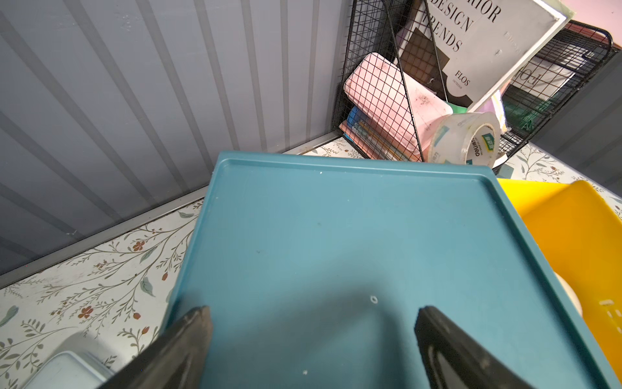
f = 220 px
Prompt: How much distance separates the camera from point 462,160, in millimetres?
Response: 304 mm.

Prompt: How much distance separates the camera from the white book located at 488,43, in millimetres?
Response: 291 mm.

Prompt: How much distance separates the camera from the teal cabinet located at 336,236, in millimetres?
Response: 124 mm.

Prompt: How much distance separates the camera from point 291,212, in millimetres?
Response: 132 mm.

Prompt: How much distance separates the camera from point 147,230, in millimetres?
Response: 366 mm.

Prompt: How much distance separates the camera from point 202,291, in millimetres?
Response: 103 mm.

